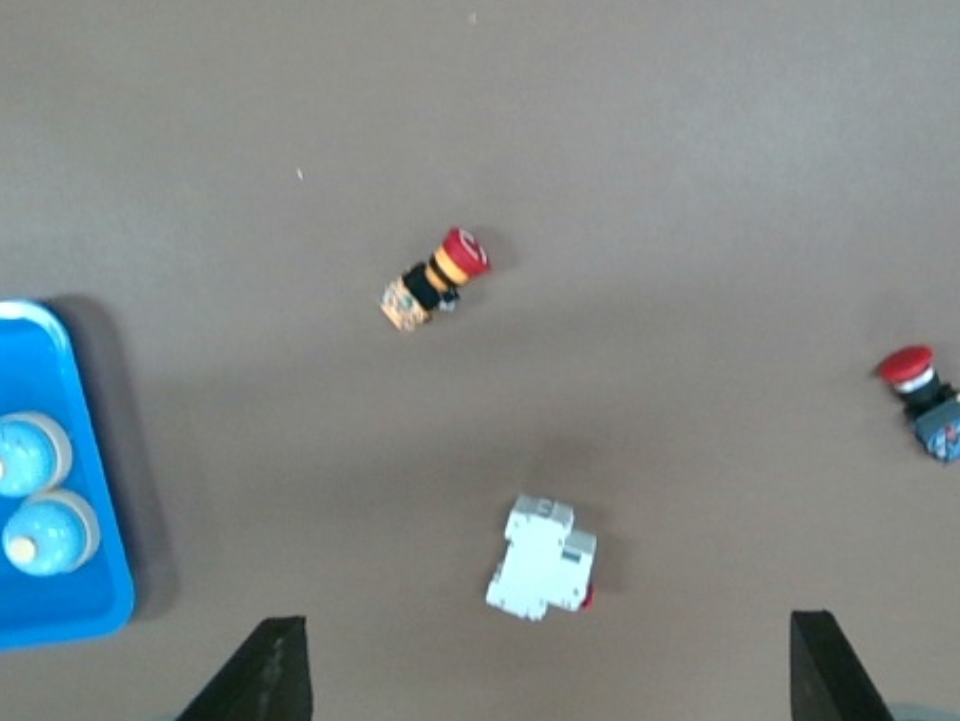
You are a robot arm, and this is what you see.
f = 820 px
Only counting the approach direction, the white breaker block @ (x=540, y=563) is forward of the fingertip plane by 0.41 m.
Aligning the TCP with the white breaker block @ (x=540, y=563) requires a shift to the left.
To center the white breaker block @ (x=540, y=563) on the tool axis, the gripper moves 0.03 m to the left and 0.15 m down.
